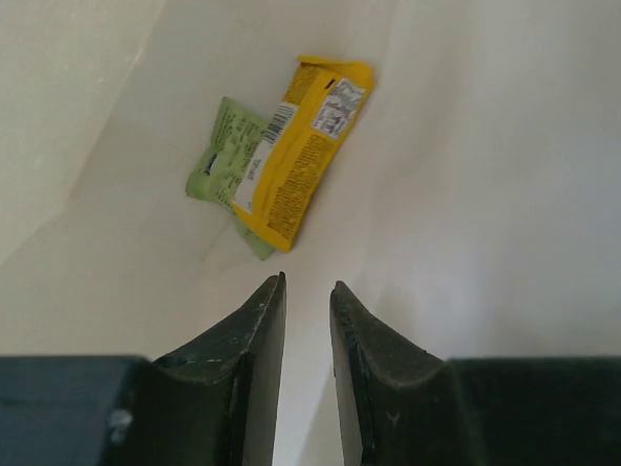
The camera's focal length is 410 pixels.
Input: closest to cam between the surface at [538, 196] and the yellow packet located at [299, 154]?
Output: surface at [538, 196]
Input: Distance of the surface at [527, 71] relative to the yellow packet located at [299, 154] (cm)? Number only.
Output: 14.1
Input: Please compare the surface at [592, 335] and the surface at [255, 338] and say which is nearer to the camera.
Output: surface at [255, 338]
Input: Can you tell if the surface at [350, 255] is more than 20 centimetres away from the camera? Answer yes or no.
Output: yes
